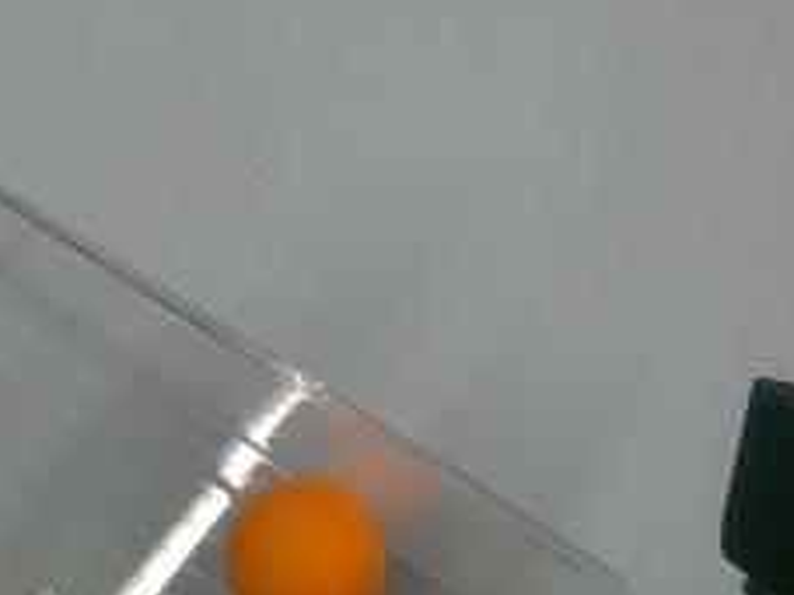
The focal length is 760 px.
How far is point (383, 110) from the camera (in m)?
0.289
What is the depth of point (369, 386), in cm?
24.0
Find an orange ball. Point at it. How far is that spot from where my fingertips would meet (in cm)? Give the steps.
Where the fingertips would meet: at (351, 404), depth ≈ 11.4 cm
Orange ball: at (306, 544), depth ≈ 18.2 cm
Forward = object depth - fingertip depth = 18.2 - 11.4 = 6.8 cm
Right of the fingertips ≈ -0.5 cm
Down from the fingertips ≈ 3.8 cm
Distance = √(forward² + right² + down²) = √(6.8² + (-0.5)² + 3.8²) = 7.8 cm
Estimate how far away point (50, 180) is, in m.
0.299
